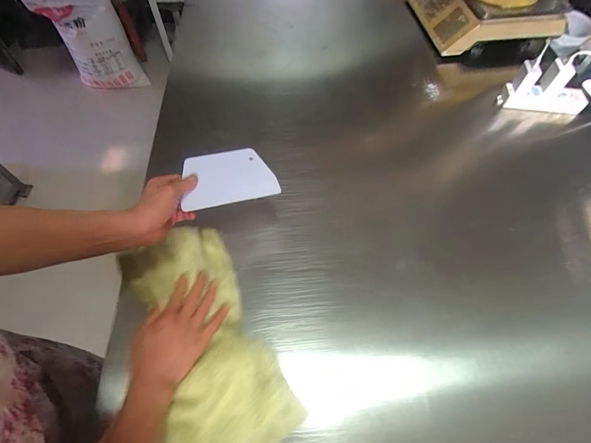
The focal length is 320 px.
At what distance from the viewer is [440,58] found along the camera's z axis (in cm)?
91.2

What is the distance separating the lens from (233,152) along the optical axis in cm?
53.4

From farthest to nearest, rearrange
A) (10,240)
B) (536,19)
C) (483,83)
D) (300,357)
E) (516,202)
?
(516,202)
(483,83)
(536,19)
(300,357)
(10,240)

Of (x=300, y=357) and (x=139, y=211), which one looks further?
(x=300, y=357)

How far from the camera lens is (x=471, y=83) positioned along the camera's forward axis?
1.000 meters

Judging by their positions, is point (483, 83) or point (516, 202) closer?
point (483, 83)

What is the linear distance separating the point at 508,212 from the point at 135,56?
2.319 m

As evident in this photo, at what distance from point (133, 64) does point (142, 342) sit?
221.5 cm

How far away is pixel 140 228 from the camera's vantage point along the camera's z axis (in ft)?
1.334

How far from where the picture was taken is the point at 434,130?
1583 mm

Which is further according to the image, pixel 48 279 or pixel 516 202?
pixel 48 279

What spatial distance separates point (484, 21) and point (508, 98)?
0.240 m

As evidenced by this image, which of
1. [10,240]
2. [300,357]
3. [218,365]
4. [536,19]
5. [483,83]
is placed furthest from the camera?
[483,83]

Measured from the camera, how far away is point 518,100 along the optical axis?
0.774m

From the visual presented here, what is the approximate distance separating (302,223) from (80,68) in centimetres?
219.5

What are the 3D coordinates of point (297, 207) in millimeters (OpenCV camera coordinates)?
(4, -27, 601)

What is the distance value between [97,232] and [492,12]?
1070 millimetres

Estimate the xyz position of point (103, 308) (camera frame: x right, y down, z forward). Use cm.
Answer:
(-101.5, 46.1, 167.9)

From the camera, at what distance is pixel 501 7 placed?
84.0 cm

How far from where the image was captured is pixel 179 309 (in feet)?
1.532

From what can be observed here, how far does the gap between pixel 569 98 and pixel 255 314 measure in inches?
35.60

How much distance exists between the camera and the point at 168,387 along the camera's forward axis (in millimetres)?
394

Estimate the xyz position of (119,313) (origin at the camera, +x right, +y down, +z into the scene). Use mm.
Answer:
(-277, 146, 500)
